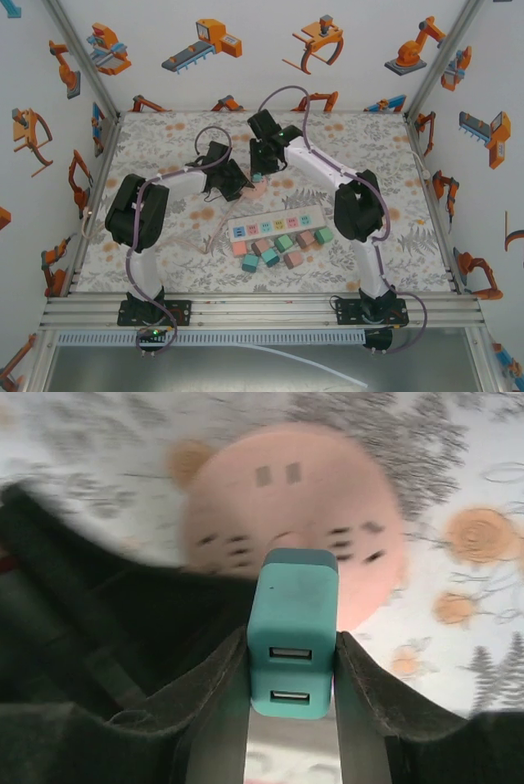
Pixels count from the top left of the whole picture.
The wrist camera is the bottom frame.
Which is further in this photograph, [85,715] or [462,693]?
[462,693]

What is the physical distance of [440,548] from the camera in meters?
0.204

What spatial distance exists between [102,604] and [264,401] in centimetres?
12.5

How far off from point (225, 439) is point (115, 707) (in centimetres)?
13.8

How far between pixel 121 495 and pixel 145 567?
0.118m

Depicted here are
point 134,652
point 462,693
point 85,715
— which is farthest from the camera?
point 462,693

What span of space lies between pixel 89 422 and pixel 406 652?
21.3cm

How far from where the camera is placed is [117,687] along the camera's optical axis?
5.69 inches

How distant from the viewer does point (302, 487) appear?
179mm

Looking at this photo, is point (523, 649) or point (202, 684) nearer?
point (202, 684)

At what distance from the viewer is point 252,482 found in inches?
7.16

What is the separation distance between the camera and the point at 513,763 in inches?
1.21

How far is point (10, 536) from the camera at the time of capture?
4.90 inches

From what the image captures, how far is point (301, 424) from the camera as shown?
0.203m

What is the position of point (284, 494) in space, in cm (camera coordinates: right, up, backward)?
(1.0, 3.9, -18.2)

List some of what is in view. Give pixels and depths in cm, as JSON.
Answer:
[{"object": "teal plug", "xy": [290, 617], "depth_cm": 12.8}]

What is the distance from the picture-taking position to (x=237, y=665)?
0.373ft

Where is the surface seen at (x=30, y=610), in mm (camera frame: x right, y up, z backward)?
(-68, -6, -134)
